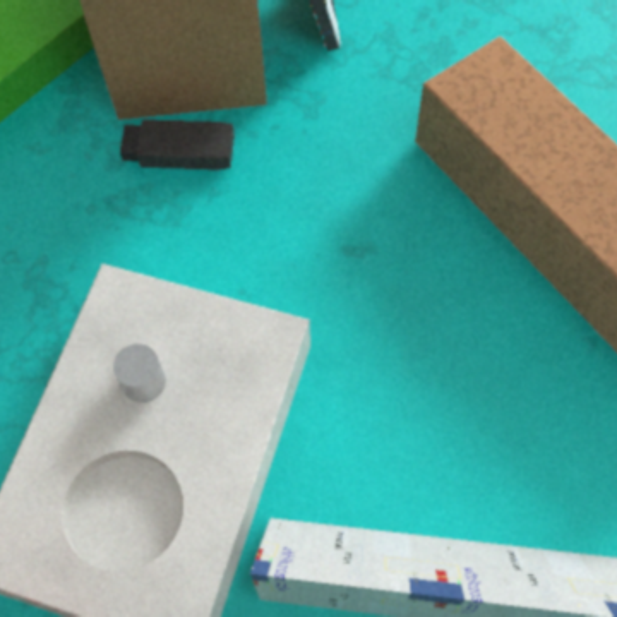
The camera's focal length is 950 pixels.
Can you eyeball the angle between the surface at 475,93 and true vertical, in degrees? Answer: 90°
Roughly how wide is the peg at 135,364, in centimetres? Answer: 1.6 cm
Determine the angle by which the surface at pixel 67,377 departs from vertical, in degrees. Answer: 90°
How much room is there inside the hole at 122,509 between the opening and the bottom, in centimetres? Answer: 0.7 cm
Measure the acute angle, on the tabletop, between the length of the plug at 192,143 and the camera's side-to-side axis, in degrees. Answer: 3°
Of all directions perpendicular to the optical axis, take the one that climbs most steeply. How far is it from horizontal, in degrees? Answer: 26°
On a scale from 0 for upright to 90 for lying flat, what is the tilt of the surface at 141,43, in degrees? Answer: 0°
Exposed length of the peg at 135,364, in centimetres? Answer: 1.6 cm
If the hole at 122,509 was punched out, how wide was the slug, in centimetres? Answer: 4.1 cm
